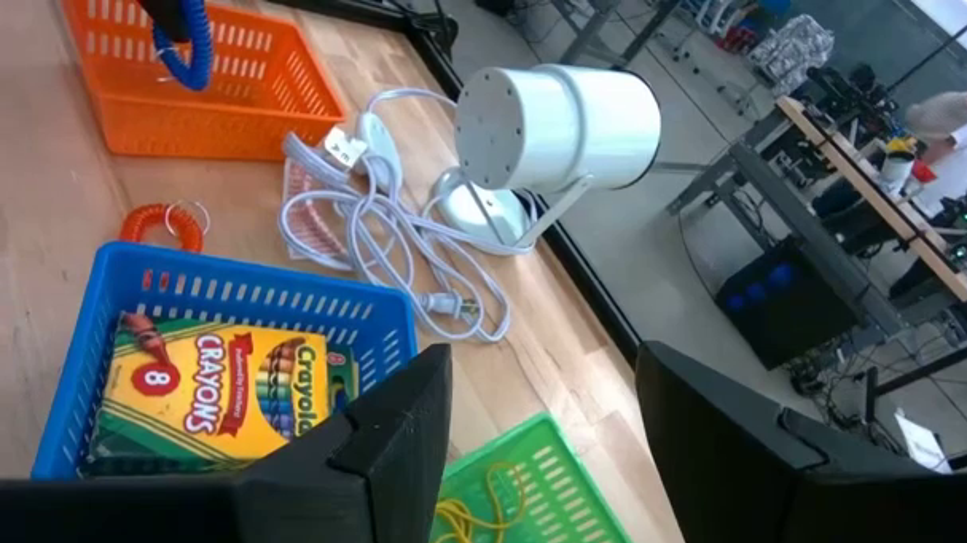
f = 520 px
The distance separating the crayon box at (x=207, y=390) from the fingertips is 20.2 cm.
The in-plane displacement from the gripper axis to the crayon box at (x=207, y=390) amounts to 15.1 cm to the left and 7.5 cm down.
